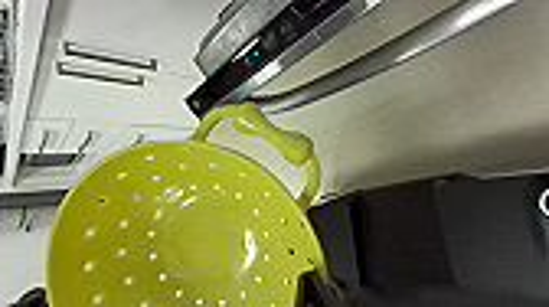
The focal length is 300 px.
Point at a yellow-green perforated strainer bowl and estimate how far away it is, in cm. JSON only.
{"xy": [184, 233], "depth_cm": 17.3}
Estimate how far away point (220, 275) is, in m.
0.170
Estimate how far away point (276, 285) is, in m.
0.163
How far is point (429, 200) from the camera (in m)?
0.604
